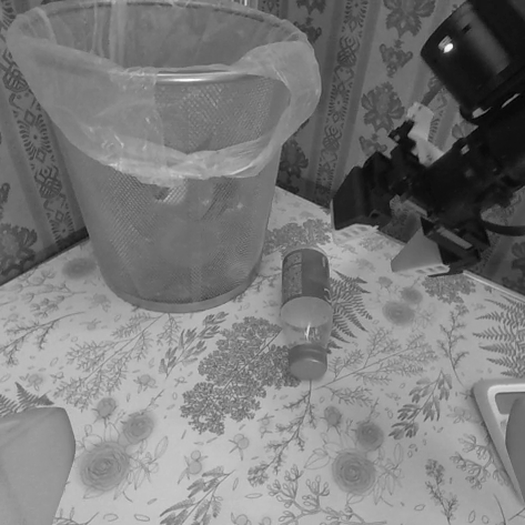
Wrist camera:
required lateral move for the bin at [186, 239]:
left
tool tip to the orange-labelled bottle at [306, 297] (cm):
38
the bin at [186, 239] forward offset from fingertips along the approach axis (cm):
33
